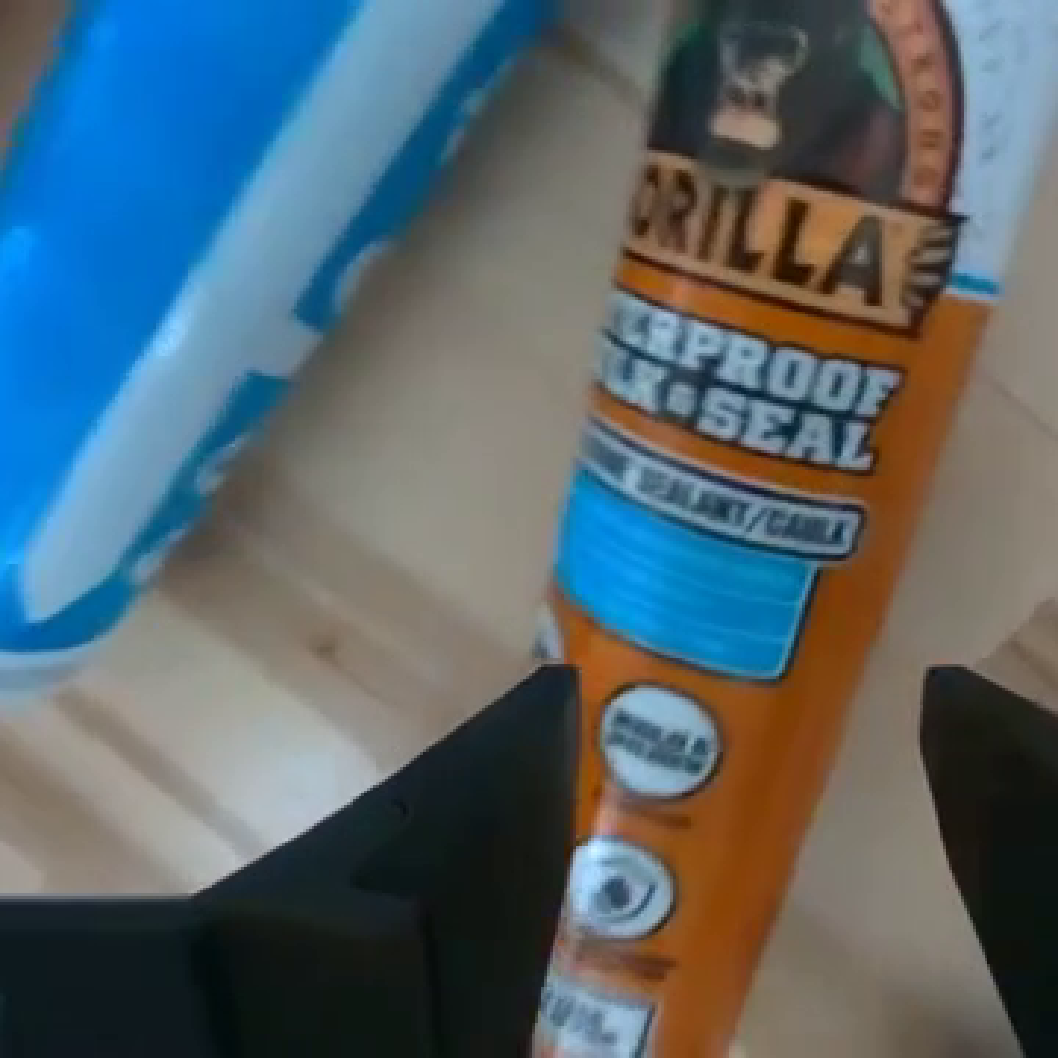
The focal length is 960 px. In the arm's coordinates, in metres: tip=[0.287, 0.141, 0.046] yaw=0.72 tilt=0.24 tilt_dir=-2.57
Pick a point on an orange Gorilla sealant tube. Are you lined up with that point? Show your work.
Orange Gorilla sealant tube: at (730, 504)
Where the gripper would land: (767, 650)
Error right in the image ≈ -0.006 m
Error up in the image ≈ 0.019 m
Image right, in the arm's axes = (cos(yaw), sin(yaw)) = (cos(0.72), sin(0.72)) = (0.752, 0.659)
Image up, in the arm's axes = (-sin(yaw), cos(yaw)) = (-0.659, 0.752)
Move = error right × image right + error up × image up = -0.006 × (0.752, 0.659) + 0.019 × (-0.659, 0.752) = (-0.017, 0.010) m
Target = tip + move = (0.287, 0.141) + (-0.017, 0.010) = (0.270, 0.151) m
Length of the move = √((-0.017)² + 0.010²) = 0.01972 m
Lined up (within 0.02 m)? 0.01972 < 0.02, so yes
